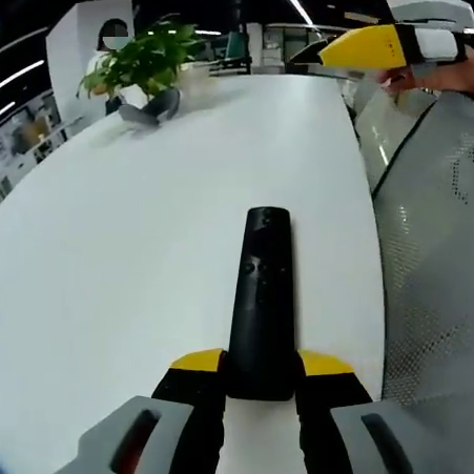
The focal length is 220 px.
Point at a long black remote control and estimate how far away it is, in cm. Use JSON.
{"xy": [260, 363], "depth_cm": 9.8}
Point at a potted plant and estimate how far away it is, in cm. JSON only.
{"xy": [137, 69], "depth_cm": 37.6}
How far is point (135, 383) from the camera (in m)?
0.107
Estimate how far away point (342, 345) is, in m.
0.125
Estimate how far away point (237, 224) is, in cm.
20.4
